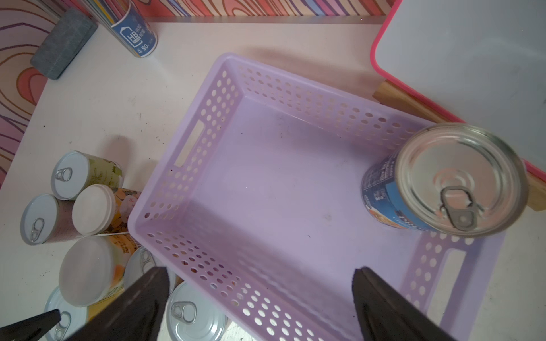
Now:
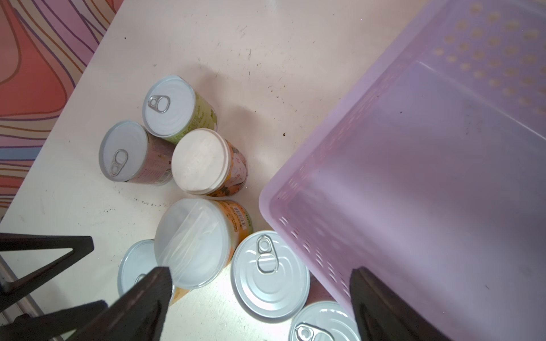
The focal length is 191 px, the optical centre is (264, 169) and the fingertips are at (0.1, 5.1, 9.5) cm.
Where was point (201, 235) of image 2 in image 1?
[92, 263]
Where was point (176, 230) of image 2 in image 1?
[74, 265]
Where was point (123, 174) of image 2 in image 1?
[41, 238]
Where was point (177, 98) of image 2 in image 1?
[77, 167]
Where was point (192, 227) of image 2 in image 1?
[86, 259]
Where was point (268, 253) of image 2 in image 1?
[149, 261]
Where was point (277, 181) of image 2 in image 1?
[137, 208]
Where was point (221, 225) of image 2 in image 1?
[105, 251]
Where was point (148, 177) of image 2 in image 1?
[66, 234]
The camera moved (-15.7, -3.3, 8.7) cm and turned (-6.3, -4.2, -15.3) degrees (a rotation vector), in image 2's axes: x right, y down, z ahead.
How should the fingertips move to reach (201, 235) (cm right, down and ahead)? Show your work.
In image 1: (92, 263)
Lens distortion: small
Without the rotation = (92, 263) rotated by (6.3, 4.2, 15.3) degrees = (107, 192)
Shift in x = 107 - 201 = -94 px
Pixels from centre = 107 - 264 = -157 px
Depth = (focal length * move right - pixels from centre * move ahead) / shift = (191 * (-15.7) - (-157) * 8.7) / (-94) = (-2998.7 - (-1365.9)) / (-94) = -1632.8 / (-94) = 17.4 cm
Right of the camera: about -5.7 cm
Down from the camera: about 5.6 cm
From the fingertips = (right, down, depth) - fingertips = (-5.7, 5.6, 17.4) - (0.1, 5.1, 9.5) = (-5.8, 0.5, 7.9) cm
Between the fingers? no
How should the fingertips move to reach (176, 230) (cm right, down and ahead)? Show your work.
In image 1: (74, 265)
Lens distortion: small
Without the rotation = (74, 265) rotated by (6.3, 4.2, 15.3) degrees = (92, 189)
Shift in x = 92 - 176 = -84 px
Pixels from centre = 92 - 264 = -172 px
Depth = (focal length * move right - pixels from centre * move ahead) / shift = (191 * (-15.7) - (-172) * 8.7) / (-84) = (-2998.7 - (-1496.4)) / (-84) = -1502.3 / (-84) = 17.9 cm
Right of the camera: about -8.2 cm
Down from the camera: about 5.3 cm
From the fingertips = (right, down, depth) - fingertips = (-8.2, 5.3, 17.9) - (0.1, 5.1, 9.5) = (-8.3, 0.2, 8.4) cm
Between the fingers? no
